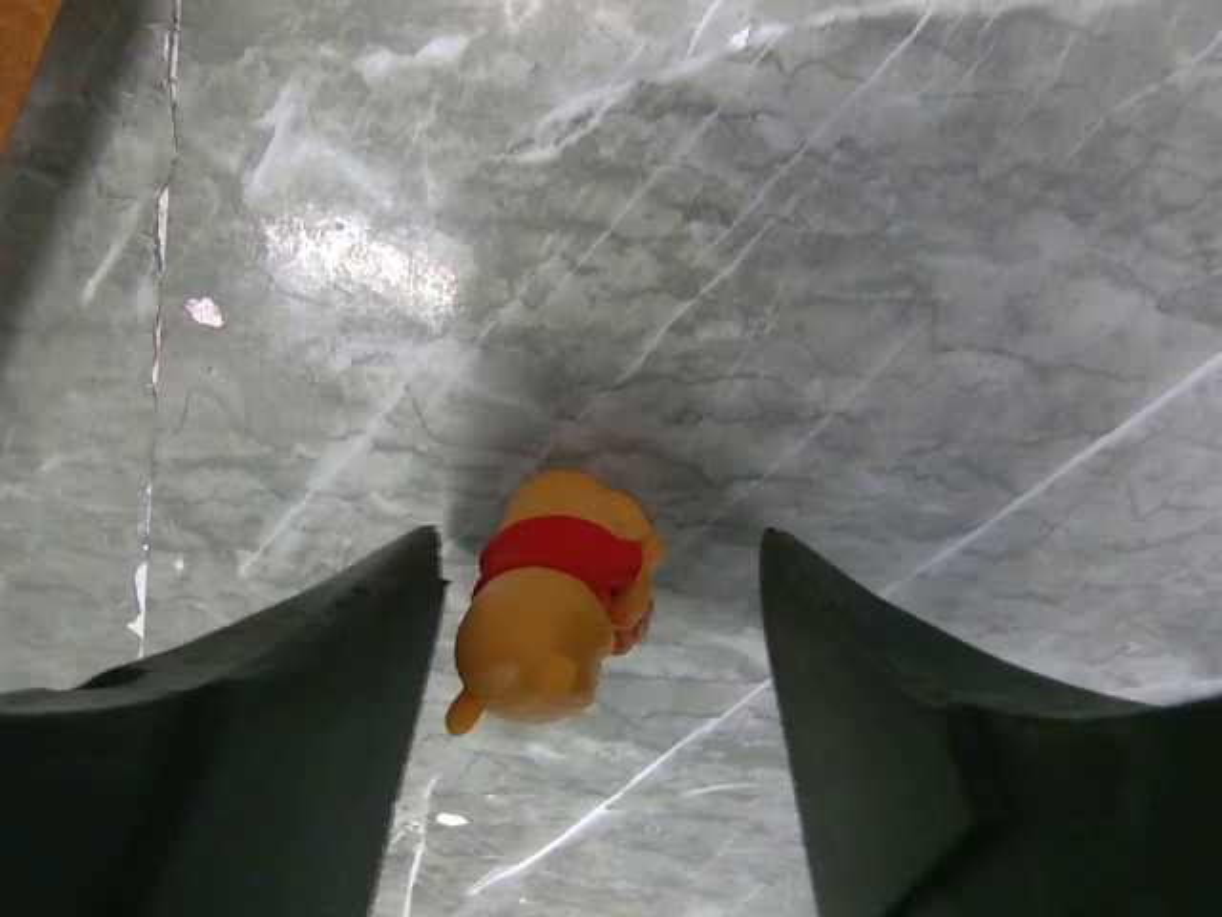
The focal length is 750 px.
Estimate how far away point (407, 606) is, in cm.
12.4
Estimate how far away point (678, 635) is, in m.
0.17
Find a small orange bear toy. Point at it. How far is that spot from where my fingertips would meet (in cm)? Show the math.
Where the fingertips would meet: at (598, 547), depth: about 14.9 cm
Small orange bear toy: at (562, 600), depth: about 12.1 cm
Forward = object depth - fingertip depth = 12.1 - 14.9 = -2.8 cm
Right of the fingertips: about -0.5 cm
Down from the fingertips: about 0.5 cm
Total distance = sqrt(forward^2 + right^2 + down^2) = sqrt((-2.8)^2 + (-0.5)^2 + 0.5^2) = 2.9 cm
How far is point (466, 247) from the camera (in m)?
0.13
